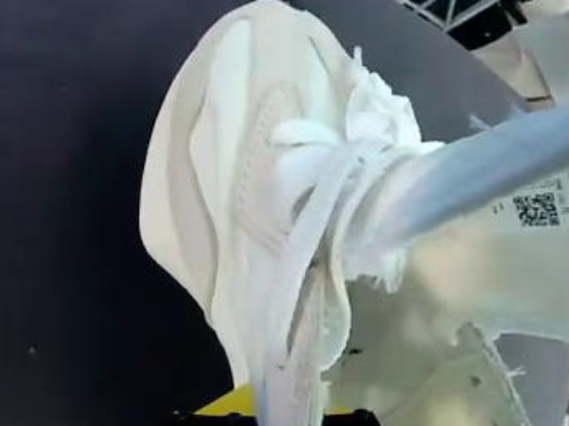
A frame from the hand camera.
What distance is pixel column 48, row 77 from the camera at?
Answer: 184 mm.
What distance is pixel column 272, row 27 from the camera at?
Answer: 118 mm.
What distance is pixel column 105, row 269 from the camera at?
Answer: 181 mm.
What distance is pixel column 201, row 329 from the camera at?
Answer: 198 mm.
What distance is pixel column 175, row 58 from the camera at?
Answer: 229 mm.
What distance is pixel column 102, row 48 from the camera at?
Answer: 205 mm.
